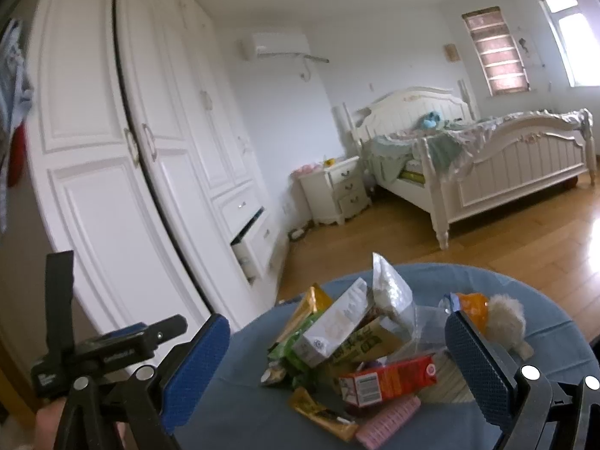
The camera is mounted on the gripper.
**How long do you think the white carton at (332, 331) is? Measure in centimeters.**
about 11.1 centimeters

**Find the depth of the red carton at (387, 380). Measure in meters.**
about 0.231 meters

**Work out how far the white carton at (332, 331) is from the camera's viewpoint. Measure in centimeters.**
about 27.7 centimeters

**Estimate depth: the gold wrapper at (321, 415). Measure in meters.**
about 0.244 meters

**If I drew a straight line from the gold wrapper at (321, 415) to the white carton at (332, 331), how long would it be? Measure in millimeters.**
about 97 millimeters

